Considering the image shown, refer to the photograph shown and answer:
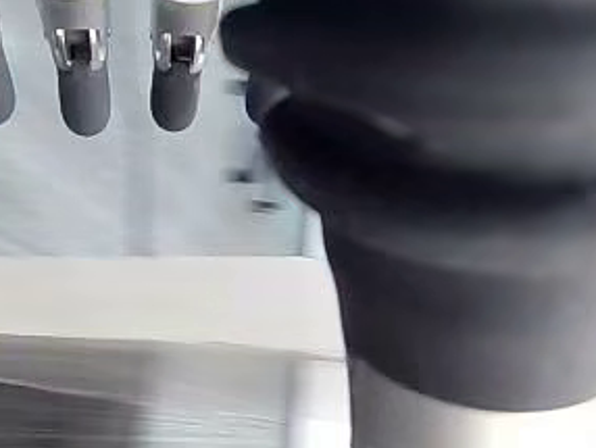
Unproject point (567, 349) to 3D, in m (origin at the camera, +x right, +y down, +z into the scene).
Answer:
(0.042, 0.019, 0.109)

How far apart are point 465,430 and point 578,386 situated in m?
0.034

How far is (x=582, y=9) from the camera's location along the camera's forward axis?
0.218 ft

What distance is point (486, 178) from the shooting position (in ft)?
0.264

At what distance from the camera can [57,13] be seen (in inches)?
6.66

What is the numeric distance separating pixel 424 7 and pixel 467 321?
88mm

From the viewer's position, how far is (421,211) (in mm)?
83

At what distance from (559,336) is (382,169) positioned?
4.0 centimetres

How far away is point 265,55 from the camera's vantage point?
0.262 ft

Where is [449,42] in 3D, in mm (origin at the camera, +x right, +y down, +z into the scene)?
(15, -18, 64)

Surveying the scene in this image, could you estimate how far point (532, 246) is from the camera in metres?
0.082

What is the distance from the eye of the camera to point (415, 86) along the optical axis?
0.220ft

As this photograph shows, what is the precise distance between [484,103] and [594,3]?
14mm

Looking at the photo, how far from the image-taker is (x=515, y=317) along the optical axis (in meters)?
0.097

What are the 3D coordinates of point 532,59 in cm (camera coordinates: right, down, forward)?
(2.3, -1.7, 6.6)

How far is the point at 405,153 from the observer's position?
3.20 inches
